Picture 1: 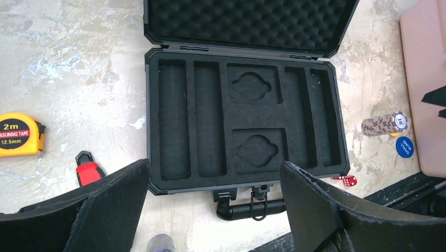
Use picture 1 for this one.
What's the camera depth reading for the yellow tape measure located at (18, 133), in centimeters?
Approx. 29.1 cm

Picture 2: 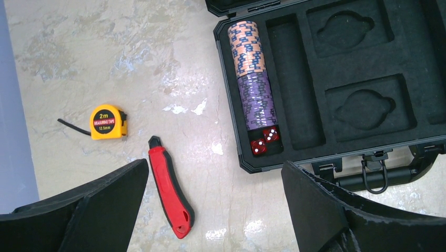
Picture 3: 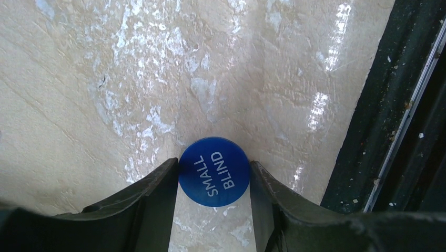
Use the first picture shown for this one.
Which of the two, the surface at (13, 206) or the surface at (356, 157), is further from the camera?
The surface at (356, 157)

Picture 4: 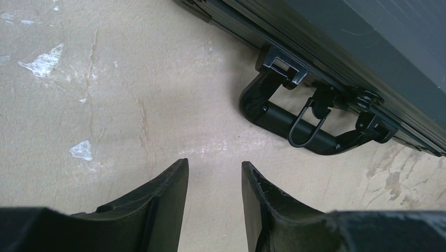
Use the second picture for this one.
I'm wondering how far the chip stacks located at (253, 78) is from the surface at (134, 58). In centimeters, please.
Approx. 22.1 cm

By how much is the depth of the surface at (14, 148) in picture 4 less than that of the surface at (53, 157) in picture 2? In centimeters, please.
23.0 cm

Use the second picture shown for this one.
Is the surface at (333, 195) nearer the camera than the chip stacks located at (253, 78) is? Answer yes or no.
Yes

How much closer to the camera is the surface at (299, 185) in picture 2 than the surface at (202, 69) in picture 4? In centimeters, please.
8.3 cm

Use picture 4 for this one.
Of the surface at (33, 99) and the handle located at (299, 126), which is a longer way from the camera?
The handle located at (299, 126)

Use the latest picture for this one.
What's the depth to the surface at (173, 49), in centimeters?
Approx. 18.5 cm

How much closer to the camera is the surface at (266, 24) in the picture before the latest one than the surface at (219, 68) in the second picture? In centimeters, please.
22.3 cm

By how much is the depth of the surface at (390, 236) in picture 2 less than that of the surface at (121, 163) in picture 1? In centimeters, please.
28.6 cm

